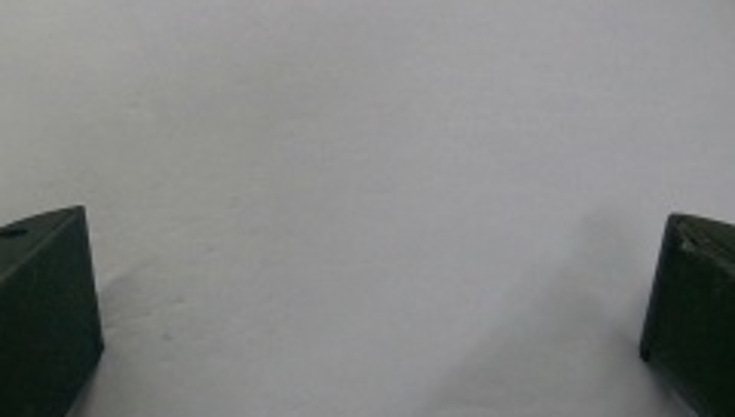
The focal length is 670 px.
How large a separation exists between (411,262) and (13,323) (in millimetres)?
63

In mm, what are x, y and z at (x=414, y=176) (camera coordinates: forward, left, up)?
(117, -8, 5)

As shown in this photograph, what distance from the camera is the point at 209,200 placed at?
0.112m

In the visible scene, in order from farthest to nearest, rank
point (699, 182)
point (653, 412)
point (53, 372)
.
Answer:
point (699, 182), point (653, 412), point (53, 372)

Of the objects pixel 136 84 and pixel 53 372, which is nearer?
pixel 53 372

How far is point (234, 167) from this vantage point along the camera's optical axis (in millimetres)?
115

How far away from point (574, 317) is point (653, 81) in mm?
54

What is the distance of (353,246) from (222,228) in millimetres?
22

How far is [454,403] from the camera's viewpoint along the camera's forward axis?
3.84 inches

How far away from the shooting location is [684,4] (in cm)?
14.4

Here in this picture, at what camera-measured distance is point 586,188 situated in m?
0.119

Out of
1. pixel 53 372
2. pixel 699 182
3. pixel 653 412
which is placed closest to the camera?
pixel 53 372

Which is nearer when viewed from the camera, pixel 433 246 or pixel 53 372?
pixel 53 372

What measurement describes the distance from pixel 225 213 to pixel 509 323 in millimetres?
50

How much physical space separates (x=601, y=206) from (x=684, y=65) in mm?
39

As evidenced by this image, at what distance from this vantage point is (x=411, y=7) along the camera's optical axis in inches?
5.42

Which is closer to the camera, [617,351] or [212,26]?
[617,351]

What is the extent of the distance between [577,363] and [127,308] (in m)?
0.070

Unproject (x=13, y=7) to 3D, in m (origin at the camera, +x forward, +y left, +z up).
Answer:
(0.130, 0.069, 0.039)

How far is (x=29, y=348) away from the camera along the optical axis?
6.4 centimetres

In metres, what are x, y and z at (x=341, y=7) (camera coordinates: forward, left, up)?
(0.136, 0.005, 0.040)

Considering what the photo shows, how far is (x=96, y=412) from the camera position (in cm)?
9.2

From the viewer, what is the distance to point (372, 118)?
12.3 cm
